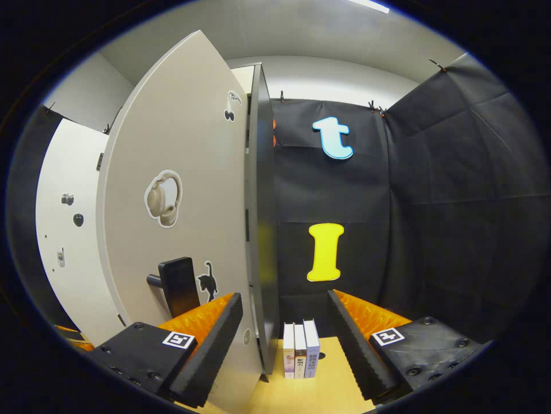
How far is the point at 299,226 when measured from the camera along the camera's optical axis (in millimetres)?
756

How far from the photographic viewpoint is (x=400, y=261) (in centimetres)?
65.3

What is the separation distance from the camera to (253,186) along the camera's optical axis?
0.316 meters

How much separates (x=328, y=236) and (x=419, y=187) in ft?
1.541

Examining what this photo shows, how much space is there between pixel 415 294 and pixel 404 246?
9.99 inches

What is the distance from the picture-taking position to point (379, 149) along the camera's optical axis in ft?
2.656

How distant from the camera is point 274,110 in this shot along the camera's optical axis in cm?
84.6

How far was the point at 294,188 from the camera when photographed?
2.535 ft

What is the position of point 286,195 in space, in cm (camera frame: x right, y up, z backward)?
(4.7, 5.4, -76.8)

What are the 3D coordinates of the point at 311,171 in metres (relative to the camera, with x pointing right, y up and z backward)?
(0.160, 0.178, -0.784)

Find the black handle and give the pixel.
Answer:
[179,284]

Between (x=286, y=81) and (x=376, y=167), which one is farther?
(x=286, y=81)

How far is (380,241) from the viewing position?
76.1 cm

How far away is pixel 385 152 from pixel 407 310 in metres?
0.899

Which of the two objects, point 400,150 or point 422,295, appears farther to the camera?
point 400,150

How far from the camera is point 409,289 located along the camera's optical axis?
559 millimetres

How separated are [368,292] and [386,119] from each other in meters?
1.079

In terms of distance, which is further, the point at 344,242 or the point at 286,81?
the point at 286,81
